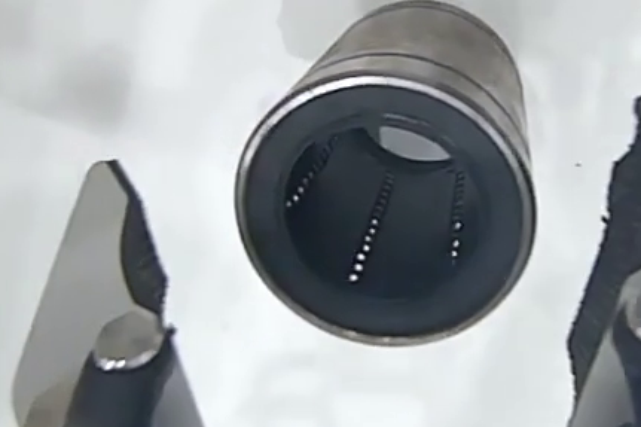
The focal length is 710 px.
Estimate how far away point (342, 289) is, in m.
0.123
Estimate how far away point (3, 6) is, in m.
0.188
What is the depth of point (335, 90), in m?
0.110
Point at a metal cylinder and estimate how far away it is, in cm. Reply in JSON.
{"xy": [417, 258], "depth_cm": 12.8}
